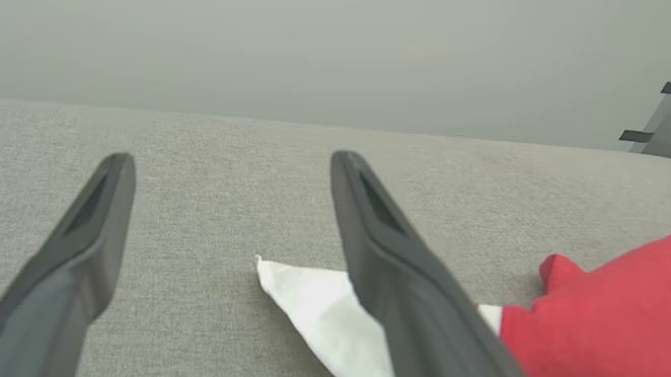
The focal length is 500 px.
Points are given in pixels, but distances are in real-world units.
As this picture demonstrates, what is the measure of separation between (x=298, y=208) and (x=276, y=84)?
390 millimetres

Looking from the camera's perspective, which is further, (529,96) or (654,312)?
(529,96)

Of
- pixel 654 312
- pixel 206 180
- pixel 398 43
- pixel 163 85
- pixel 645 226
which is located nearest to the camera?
pixel 654 312

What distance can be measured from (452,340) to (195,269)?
222mm

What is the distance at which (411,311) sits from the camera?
0.260 feet

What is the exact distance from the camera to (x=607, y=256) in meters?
0.417

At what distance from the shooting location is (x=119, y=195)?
0.086 metres

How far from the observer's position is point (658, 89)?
35.96 inches

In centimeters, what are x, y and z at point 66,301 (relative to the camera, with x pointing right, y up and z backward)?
(-3.9, -1.7, -6.7)

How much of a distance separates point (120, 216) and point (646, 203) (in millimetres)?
544

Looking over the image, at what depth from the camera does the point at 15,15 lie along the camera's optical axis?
531mm

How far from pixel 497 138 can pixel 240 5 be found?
1.580ft

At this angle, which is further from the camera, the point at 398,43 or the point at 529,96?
the point at 529,96

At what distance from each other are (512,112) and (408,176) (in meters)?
0.483

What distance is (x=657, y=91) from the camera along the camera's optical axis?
36.06 inches

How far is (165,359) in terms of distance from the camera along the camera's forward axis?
226 mm

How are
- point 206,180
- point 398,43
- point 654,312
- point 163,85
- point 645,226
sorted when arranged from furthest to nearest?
1. point 398,43
2. point 163,85
3. point 645,226
4. point 206,180
5. point 654,312

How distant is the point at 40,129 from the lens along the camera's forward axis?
340 millimetres

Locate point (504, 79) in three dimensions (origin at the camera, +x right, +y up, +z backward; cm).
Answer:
(24.8, 16.7, -81.0)

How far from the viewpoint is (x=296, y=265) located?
0.303 metres

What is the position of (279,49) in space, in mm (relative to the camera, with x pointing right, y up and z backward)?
(-74, 191, -667)

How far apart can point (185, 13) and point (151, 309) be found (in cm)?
46.7

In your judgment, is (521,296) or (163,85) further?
(163,85)
